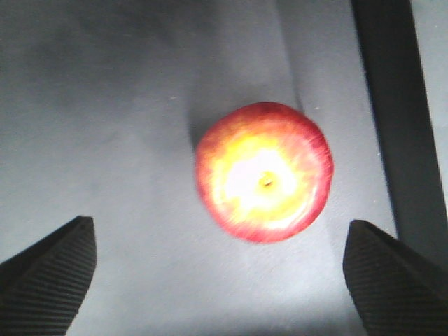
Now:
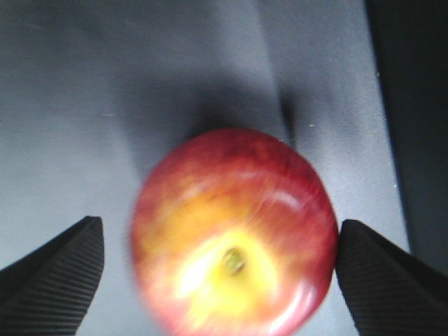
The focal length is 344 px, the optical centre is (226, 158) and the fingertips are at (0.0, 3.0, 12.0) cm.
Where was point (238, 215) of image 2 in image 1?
[270, 145]
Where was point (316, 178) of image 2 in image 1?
[318, 129]
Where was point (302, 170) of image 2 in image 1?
[308, 123]
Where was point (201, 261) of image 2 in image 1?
[244, 173]
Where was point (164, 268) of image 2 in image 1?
[220, 178]
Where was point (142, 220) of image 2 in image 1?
[207, 151]
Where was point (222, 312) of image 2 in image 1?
[258, 208]
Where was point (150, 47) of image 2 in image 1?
[205, 50]
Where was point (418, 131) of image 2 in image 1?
[391, 109]
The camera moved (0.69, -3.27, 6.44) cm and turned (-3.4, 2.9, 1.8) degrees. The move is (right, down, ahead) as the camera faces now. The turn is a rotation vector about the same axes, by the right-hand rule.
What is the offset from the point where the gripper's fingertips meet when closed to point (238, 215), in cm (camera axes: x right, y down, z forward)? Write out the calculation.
Match in image 1: (270, 145)
Lens distortion: small
Without the rotation = (270, 145) rotated by (3.4, -2.9, -1.8) degrees = (252, 124)
Disparity in y = 124 - 215 = -91 px
Pixels from centre = 124 - 158 = -34 px
Depth = (focal length * move down - pixels from centre * move ahead) / disparity = (344 * (-3.27) - (-34) * 6.44) / (-91) = (-1124.88 - (-218.96)) / (-91) = -905.92 / (-91) = 10.0 cm
Right of the camera = (x - centre x) * depth / focal length = (238 - 226) * 10.0 / 344 = 0.3 cm
Down from the camera = (y - centre y) * depth / focal length = (215 - 158) * 10.0 / 344 = 1.7 cm
From the fingertips = (right, down, depth) - fingertips = (0.3, 1.7, 10.0) - (0.0, 3.0, 12.0) = (0.3, -1.3, -2.0) cm
Would the fingertips close on that exact spot? no
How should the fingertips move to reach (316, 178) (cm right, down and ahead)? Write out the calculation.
Match in image 1: (318, 129)
Lens distortion: small
Without the rotation = (318, 129) rotated by (3.4, -2.9, -1.8) degrees = (299, 106)
Disparity in y = 106 - 178 = -72 px
Pixels from centre = 106 - 158 = -52 px
Depth = (focal length * move down - pixels from centre * move ahead) / disparity = (344 * (-3.27) - (-52) * 6.44) / (-72) = (-1124.88 - (-334.88)) / (-72) = -790 / (-72) = 11.0 cm
Right of the camera = (x - centre x) * depth / focal length = (316 - 226) * 11.0 / 344 = 2.9 cm
Down from the camera = (y - centre y) * depth / focal length = (178 - 158) * 11.0 / 344 = 0.6 cm
From the fingertips = (right, down, depth) - fingertips = (2.9, 0.6, 11.0) - (0.0, 3.0, 12.0) = (2.9, -2.4, -1.0) cm
Would the fingertips close on that exact spot? no
